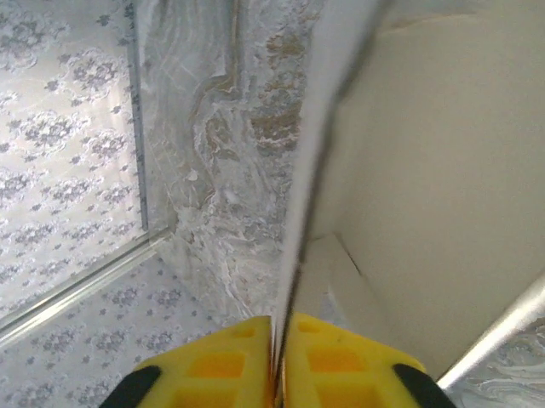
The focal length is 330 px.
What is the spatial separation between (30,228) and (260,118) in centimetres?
40.0

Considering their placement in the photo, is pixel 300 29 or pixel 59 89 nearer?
pixel 300 29

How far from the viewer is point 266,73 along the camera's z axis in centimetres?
24.1

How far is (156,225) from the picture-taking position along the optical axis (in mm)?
598

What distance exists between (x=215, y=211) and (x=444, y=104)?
0.29 m

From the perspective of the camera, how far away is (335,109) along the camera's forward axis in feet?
0.69

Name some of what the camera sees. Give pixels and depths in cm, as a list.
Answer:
- paper box (426, 170): 18.1 cm

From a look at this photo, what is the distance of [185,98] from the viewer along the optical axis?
0.33 m

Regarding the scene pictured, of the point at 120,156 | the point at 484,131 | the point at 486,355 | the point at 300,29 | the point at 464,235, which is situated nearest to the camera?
the point at 484,131

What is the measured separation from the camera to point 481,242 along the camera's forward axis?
175 mm

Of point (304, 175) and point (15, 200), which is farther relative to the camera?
point (15, 200)

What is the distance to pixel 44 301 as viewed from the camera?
60.5 centimetres

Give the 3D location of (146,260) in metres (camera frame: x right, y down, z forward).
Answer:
(-0.278, 0.122, 0.721)

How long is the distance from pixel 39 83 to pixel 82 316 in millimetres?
465

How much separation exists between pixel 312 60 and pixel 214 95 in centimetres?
11.7

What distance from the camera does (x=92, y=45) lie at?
0.34 meters

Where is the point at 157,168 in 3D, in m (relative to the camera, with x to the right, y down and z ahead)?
(-0.162, -0.050, 0.465)

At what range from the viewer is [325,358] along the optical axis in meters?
0.07
